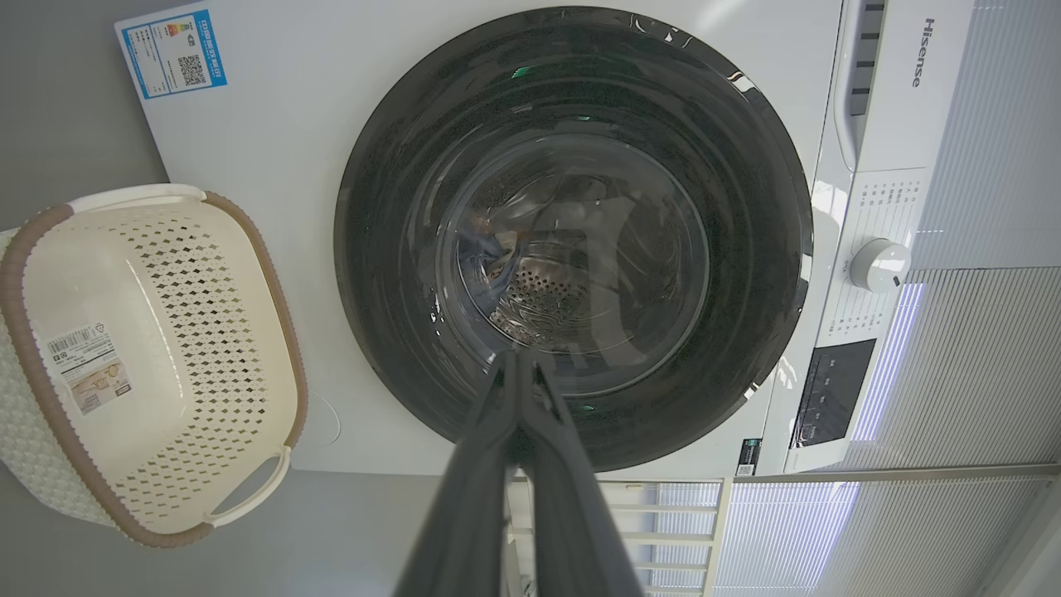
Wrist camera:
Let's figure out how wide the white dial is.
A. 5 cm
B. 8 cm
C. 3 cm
A
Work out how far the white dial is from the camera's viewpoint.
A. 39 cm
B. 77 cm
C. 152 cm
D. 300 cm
A
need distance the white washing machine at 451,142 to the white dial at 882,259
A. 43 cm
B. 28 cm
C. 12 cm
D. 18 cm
A
